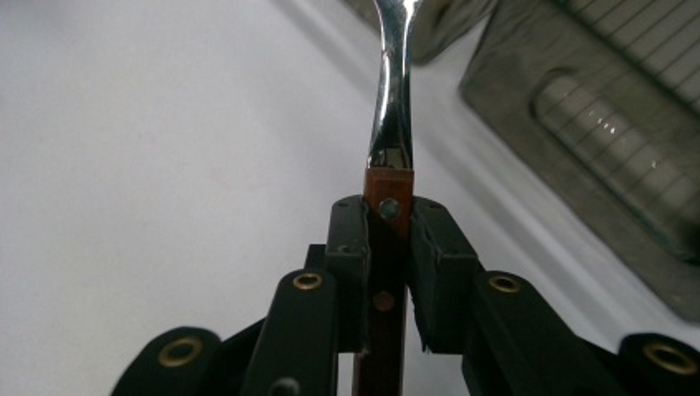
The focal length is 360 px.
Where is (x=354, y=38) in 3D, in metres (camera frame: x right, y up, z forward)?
(0.002, 0.087, 0.195)

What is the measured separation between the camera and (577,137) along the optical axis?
133 millimetres

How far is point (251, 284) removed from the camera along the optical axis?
6.47 inches

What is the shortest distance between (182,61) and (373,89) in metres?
0.11

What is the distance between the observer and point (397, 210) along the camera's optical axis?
0.279 ft

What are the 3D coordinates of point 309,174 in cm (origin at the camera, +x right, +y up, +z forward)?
(-2.0, 1.2, 17.7)

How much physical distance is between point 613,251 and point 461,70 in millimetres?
112

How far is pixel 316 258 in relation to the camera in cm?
8.5

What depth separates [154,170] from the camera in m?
0.18

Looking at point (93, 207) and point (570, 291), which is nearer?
point (570, 291)

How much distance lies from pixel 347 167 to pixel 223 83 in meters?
0.08

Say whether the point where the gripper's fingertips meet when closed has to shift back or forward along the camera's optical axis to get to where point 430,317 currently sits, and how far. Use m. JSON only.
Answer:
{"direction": "back", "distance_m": 0.040}

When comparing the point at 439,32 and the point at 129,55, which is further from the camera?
the point at 129,55

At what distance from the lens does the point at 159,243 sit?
17.3 centimetres

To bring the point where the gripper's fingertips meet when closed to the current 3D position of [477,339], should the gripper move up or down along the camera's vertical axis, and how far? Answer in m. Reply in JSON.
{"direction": "down", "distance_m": 0.020}

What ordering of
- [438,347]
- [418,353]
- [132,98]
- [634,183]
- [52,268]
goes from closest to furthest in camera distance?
[438,347] < [634,183] < [418,353] < [52,268] < [132,98]

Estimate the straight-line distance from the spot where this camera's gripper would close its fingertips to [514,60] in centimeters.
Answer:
8.3

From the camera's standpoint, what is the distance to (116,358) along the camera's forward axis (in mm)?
160

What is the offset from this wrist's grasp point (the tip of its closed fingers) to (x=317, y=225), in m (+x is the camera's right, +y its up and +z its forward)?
(-0.024, -0.006, 0.057)

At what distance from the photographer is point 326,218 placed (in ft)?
0.56

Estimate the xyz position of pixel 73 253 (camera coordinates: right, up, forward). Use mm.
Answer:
(-135, -27, 174)

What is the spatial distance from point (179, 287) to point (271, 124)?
0.09 metres

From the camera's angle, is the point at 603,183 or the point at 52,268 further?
the point at 52,268

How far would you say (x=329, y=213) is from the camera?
171mm

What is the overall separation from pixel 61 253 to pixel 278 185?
0.11 m

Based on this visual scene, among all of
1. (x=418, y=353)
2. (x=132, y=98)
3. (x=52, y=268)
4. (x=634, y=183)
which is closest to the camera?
(x=634, y=183)

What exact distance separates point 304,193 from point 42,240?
133 mm
